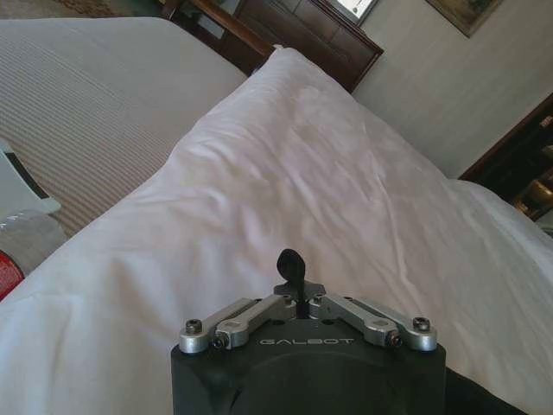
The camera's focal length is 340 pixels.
Query: Which is the far one, the spot at [352, 55] or the spot at [471, 366]?
1) the spot at [471, 366] 2) the spot at [352, 55]
Result: 2
Query: Could you estimate how far the spot at [66, 239] is from the camera?
1) 728 mm 2) 348 mm 3) 504 mm
Result: 2
Query: Tell me by how much the spot at [499, 18] is farther from the camera than the spot at [28, 387].
1) 2761 mm 2) 667 mm 3) 1357 mm 4) 328 mm
Result: 1
Query: Using depth, how far is the spot at [66, 239] from the spot at [471, 366]?
1) 3155 mm 2) 879 mm 3) 464 mm 4) 1665 mm
Result: 3
Query: Which one is more distant from the lens: the spot at [192, 230] or the spot at [461, 137]?
1) the spot at [461, 137] 2) the spot at [192, 230]
Result: 1
